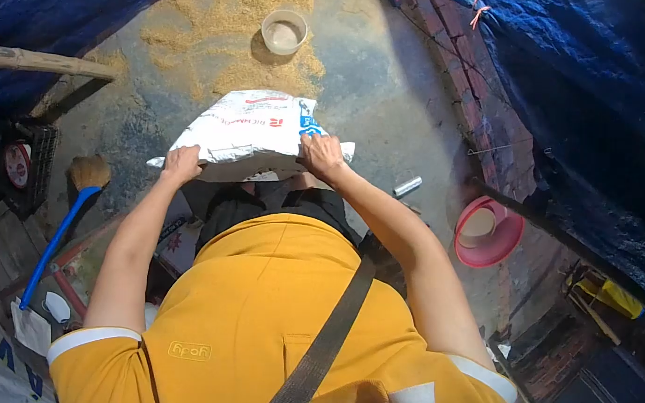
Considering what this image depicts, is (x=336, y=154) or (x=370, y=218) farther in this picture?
(x=336, y=154)

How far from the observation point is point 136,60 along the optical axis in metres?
0.960

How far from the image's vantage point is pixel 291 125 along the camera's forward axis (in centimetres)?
75.0

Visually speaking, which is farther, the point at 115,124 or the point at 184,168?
the point at 115,124

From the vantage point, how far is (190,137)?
609mm

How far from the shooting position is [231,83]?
1088mm

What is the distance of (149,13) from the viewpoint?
2.919 ft

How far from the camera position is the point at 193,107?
108.8 centimetres

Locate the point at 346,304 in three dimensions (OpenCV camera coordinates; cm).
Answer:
(2.4, 9.6, 25.7)

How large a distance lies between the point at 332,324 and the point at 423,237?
182mm

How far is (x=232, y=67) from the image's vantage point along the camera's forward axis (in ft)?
3.499

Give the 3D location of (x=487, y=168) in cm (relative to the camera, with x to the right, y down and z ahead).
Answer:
(93.4, -16.0, 142.0)

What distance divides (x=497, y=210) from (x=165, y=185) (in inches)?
66.02

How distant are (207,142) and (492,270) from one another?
1900mm

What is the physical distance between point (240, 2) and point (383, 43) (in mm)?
674

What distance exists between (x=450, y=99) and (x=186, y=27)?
1315mm

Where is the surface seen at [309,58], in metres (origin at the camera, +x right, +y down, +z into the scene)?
(-0.039, -0.607, 1.125)

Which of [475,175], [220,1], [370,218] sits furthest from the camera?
[475,175]

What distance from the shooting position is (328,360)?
19.8cm

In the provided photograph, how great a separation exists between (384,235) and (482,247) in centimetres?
151.6

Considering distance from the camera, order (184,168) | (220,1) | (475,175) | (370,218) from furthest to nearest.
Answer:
(475,175)
(220,1)
(184,168)
(370,218)

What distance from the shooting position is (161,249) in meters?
1.166
